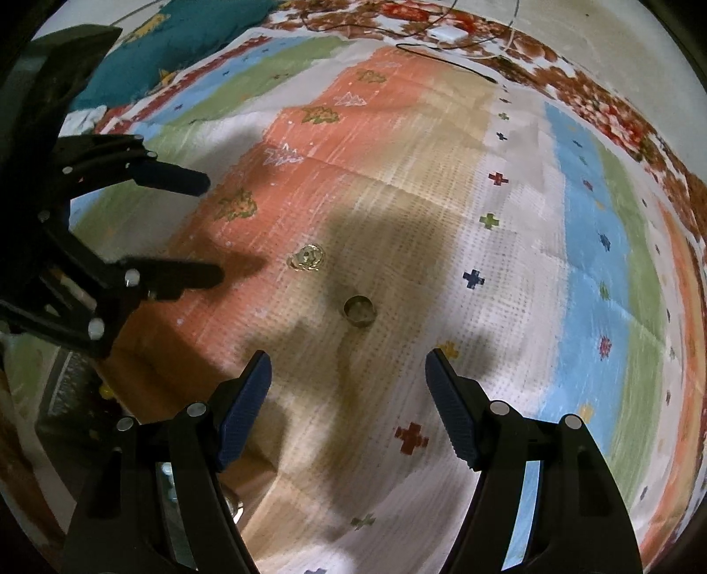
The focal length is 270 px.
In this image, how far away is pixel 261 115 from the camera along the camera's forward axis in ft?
0.787

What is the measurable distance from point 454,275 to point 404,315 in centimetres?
4.7

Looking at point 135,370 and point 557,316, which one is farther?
point 557,316

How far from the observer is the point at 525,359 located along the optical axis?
0.153 m

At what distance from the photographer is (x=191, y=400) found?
0.143 meters

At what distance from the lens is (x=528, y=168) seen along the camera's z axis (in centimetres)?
22.8

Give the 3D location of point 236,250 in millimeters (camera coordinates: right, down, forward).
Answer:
(-86, -29, 185)

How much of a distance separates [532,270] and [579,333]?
6.7 cm

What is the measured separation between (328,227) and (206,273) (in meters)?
0.101

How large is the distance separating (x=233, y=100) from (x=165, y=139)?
0.110 m

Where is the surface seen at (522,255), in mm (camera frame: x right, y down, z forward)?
(134, -26, 184)

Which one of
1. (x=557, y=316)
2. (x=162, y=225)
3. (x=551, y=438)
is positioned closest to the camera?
(x=551, y=438)

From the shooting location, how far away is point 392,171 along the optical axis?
0.217 meters

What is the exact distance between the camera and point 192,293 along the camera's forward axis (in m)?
0.170

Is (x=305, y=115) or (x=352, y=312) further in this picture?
(x=305, y=115)

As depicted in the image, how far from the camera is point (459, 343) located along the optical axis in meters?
0.161

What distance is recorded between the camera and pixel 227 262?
0.181m

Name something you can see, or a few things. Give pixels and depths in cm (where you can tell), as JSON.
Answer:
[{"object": "striped bedspread", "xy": [575, 247], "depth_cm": 18.7}, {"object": "ring", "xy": [359, 310]}]
